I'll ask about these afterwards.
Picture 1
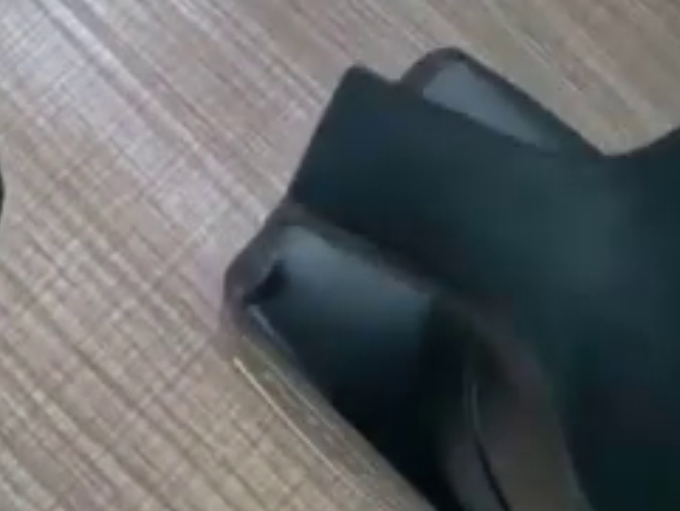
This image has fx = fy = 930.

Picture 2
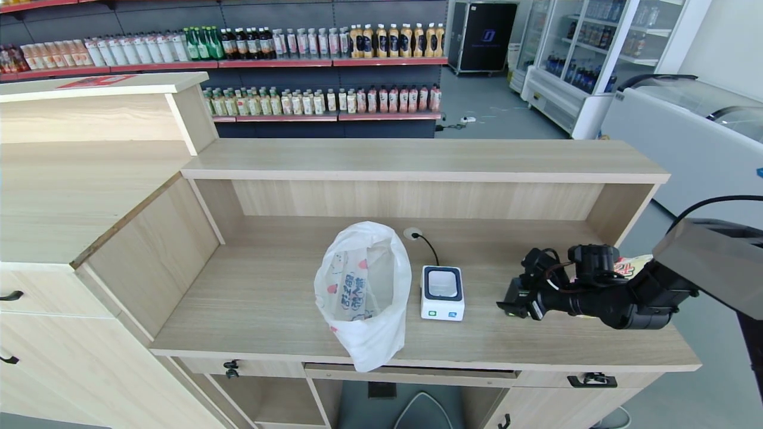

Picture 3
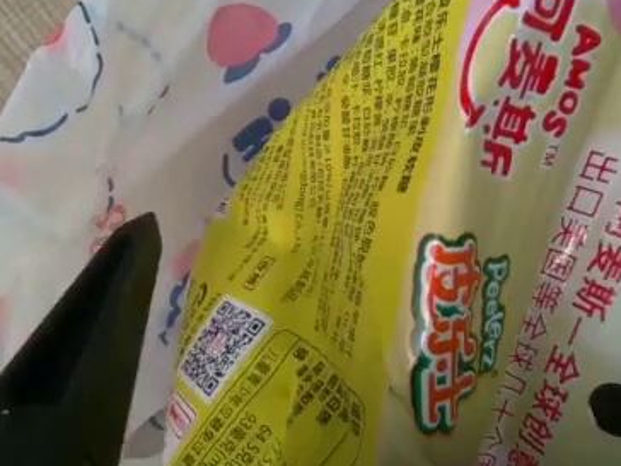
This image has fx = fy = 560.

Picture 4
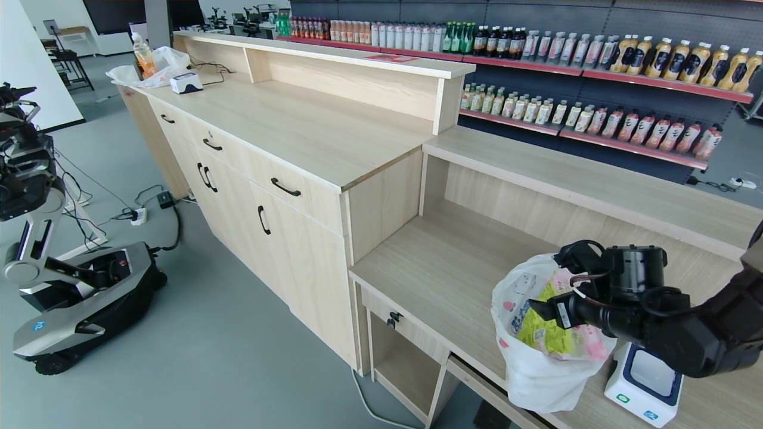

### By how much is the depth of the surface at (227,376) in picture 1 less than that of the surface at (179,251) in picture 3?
3.5 centimetres

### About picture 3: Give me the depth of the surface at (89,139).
about 16.8 centimetres

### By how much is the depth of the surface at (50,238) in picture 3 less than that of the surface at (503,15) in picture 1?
2.9 centimetres

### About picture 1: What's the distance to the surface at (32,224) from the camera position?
about 17.5 centimetres

